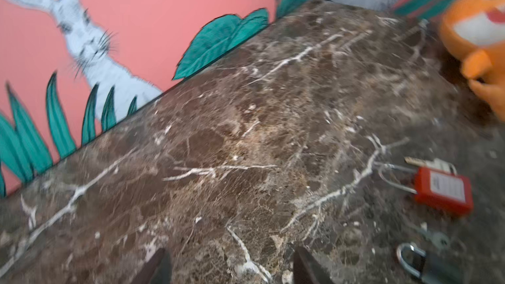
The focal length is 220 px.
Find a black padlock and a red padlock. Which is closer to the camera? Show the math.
Black padlock: pixel (439, 274), depth ≈ 20.9 cm
Red padlock: pixel (442, 190), depth ≈ 24.9 cm
Compare the depths: 20.9 < 24.9
Closer: black padlock
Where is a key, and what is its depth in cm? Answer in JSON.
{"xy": [437, 164], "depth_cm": 28.8}
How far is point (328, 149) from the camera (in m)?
0.330
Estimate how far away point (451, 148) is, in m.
0.302
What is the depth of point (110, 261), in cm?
27.2
